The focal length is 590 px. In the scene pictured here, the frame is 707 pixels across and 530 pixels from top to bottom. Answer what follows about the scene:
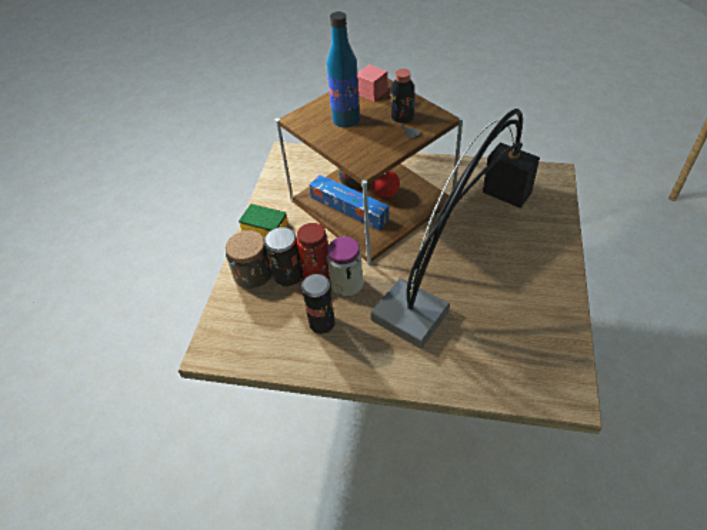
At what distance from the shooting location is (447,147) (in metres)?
2.461

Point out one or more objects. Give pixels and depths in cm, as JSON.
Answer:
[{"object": "can", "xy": [319, 303], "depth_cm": 110.0}, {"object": "bottle", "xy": [342, 75], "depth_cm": 111.6}, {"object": "block", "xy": [372, 83], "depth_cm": 123.3}, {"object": "jar", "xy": [344, 266], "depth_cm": 116.2}]

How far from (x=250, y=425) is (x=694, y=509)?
1199 mm

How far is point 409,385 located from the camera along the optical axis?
1.103 m

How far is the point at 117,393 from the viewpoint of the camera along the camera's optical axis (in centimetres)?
181.4

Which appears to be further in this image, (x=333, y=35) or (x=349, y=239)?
(x=349, y=239)

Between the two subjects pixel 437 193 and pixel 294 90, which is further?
pixel 294 90

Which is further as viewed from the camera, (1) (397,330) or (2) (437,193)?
(2) (437,193)

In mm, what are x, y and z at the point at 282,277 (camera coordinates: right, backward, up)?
(-150, -1240, -27)

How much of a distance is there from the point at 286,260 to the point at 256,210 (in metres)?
0.228

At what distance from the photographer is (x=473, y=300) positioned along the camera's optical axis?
1.215 m

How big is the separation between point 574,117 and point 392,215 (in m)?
1.569

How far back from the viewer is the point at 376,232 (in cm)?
133.4

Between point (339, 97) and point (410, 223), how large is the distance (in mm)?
343

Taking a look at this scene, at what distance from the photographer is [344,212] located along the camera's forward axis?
136.9cm

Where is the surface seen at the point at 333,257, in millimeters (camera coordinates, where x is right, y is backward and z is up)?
(-39, -1155, 14)

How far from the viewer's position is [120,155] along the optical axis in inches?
100.40

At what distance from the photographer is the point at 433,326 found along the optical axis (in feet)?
3.766
